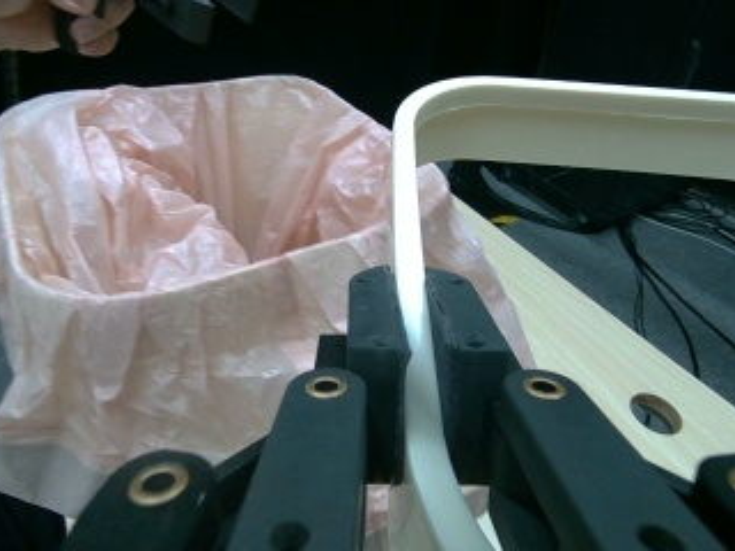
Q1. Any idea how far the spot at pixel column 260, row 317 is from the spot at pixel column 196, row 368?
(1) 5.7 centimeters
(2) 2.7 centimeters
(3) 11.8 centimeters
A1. 2

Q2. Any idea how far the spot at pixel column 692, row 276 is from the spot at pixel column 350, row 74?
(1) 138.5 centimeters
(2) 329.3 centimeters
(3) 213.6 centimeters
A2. 1

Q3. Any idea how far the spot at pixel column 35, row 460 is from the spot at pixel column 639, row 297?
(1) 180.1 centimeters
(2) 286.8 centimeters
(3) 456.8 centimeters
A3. 1

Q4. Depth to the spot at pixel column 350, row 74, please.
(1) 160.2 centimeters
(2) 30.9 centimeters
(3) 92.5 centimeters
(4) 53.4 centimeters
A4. 1

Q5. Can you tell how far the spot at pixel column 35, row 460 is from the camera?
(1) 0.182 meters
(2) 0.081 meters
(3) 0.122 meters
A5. 1

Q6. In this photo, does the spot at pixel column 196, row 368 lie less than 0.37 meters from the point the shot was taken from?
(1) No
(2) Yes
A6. 2

